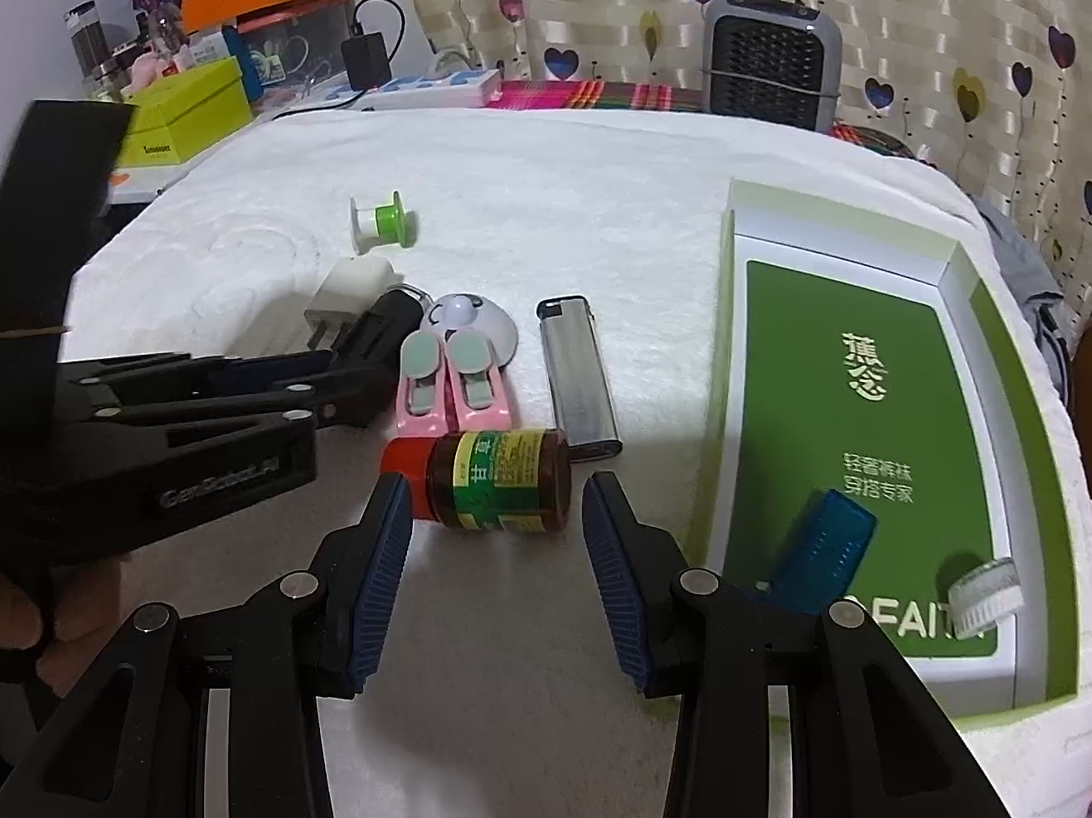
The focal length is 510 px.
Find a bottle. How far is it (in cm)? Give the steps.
Pixel: (484, 481)
Edges: (474, 432), (478, 529)
Span in the image = sqrt((478 - 474)^2 + (529 - 432)^2) = 97 px
True span: about 2.9 cm
Distance = focal length * true span / span in the image = 510 * 2.9 / 97 = 15.2 cm
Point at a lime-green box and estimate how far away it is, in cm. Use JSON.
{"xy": [189, 110], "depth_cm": 54.5}
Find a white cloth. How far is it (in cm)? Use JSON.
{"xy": [497, 746], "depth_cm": 11.1}
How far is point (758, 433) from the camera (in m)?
0.169
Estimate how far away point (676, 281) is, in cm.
23.6
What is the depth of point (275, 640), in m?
0.063
